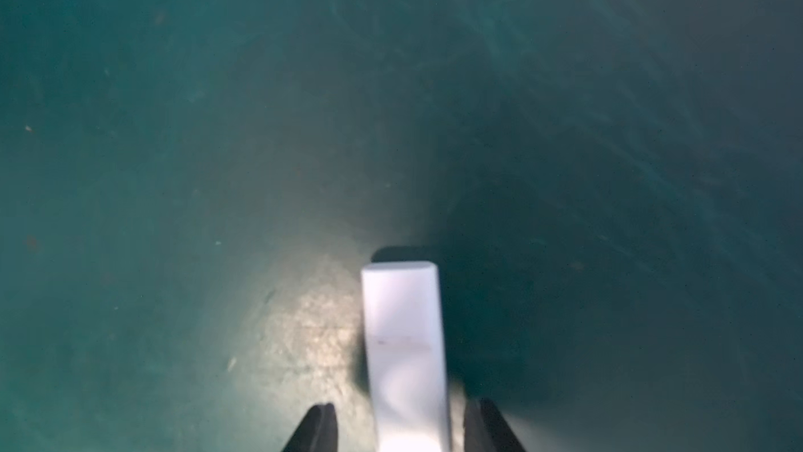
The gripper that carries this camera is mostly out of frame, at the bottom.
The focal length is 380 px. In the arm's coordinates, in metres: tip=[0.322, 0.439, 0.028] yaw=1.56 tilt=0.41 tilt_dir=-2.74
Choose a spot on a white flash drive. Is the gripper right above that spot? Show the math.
White flash drive: pixel (401, 300)
Where the gripper would land: (393, 437)
Gap right in the picture ≈ 0.003 m
Gap up in the picture ≈ 0.033 m
Picture right, in the arm's axes = (cos(yaw), sin(yaw)) = (cos(1.56), sin(1.56)) = (0.011, 1.000)
Picture up, in the arm's axes = (-sin(yaw), cos(yaw)) = (-1.000, 0.011)
Move = gap right × picture right + gap up × picture up = 0.003 × (0.011, 1.000) + 0.033 × (-1.000, 0.011) = (-0.033, 0.003) m
Goal = tip + move = (0.322, 0.439) + (-0.033, 0.003) = (0.289, 0.442) m
Distance to move = √((-0.033)² + 0.003²) = 0.033 m
Lined up (within 0.02 m)? 0.033 ≥ 0.02, so no
